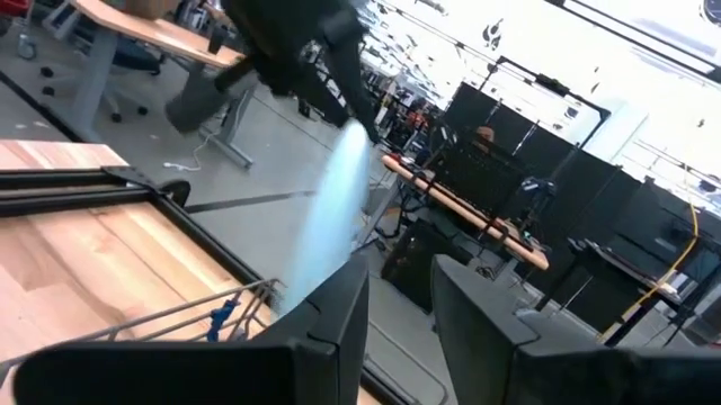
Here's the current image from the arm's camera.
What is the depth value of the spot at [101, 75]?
About 202 centimetres.
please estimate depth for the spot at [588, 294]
About 363 centimetres.
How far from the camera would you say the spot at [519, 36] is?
About 429 centimetres.
